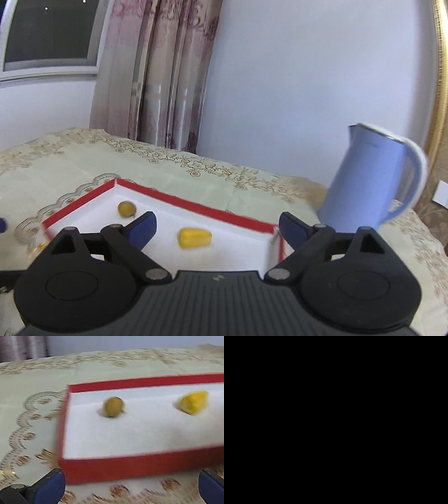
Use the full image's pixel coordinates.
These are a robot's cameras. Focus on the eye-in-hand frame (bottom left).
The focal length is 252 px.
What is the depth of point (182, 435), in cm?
32.1
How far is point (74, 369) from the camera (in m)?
0.53
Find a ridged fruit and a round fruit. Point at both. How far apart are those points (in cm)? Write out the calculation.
Ridged fruit: at (192, 402), depth ≈ 35.5 cm
Round fruit: at (113, 406), depth ≈ 34.8 cm
Offset in the image plane ≈ 11.2 cm
Depth offset = 35.5 − 34.8 = 0.7 cm
Distance = √(offset in the image plane² + depth offset²) = √(11.2² + 0.7²) = 11.2 cm
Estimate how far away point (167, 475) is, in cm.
26.1
